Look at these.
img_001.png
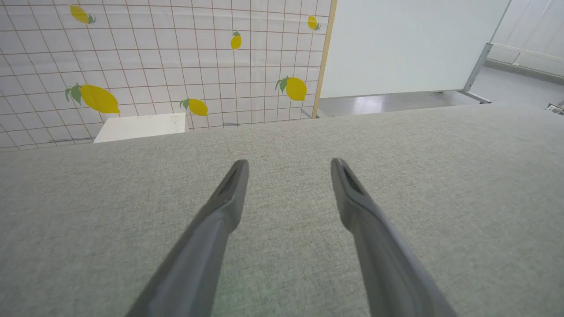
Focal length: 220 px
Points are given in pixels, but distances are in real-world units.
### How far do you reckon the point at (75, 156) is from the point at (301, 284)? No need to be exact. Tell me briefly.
Roughly 21cm in a straight line.

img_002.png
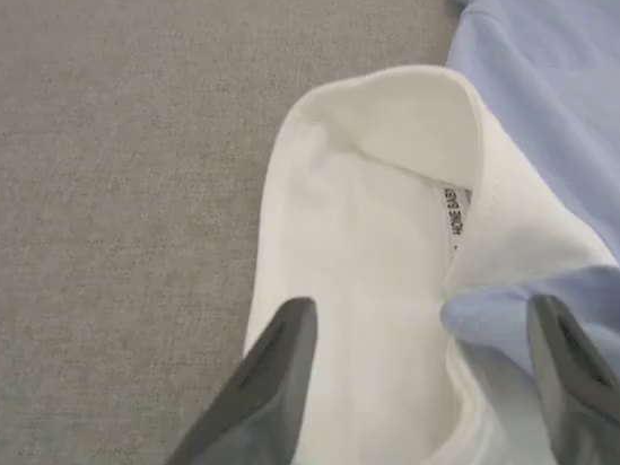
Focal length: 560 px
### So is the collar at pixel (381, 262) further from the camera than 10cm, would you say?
Yes.

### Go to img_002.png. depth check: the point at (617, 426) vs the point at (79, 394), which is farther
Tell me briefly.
It would be the point at (79, 394).

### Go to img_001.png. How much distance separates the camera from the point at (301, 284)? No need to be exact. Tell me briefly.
10cm, roughly.

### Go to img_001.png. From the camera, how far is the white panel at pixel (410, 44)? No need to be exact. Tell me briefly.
Looks like 101cm.

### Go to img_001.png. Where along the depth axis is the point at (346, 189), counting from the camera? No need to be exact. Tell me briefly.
9cm or so.

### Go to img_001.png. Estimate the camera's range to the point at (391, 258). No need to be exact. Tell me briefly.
The camera is 6cm from the point at (391, 258).

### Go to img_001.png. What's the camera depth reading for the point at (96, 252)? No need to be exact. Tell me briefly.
Somewhere near 11cm.

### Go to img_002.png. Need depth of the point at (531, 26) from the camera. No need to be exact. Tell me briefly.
29cm or so.

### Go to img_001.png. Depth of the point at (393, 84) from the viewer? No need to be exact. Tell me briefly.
Approximately 113cm.

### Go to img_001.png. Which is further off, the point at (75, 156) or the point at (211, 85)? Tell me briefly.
The point at (211, 85).

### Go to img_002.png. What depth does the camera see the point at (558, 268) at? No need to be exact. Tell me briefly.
Close to 16cm.

